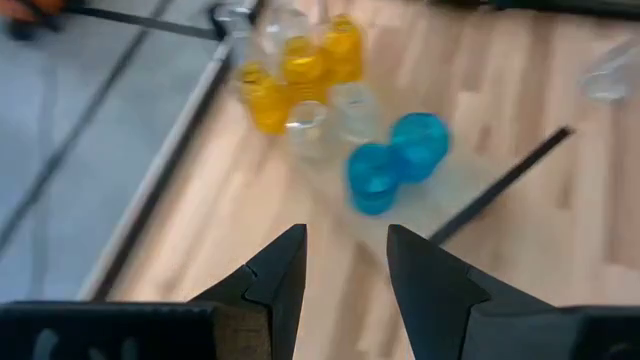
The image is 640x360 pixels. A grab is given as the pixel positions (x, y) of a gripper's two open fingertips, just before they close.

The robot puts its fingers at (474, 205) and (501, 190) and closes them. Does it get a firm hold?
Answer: No

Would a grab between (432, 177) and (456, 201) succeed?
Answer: No

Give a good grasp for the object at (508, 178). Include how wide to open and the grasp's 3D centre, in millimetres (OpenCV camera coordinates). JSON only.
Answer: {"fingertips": [[482, 179], [509, 204]], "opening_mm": 33, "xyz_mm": [168, 9, 312]}

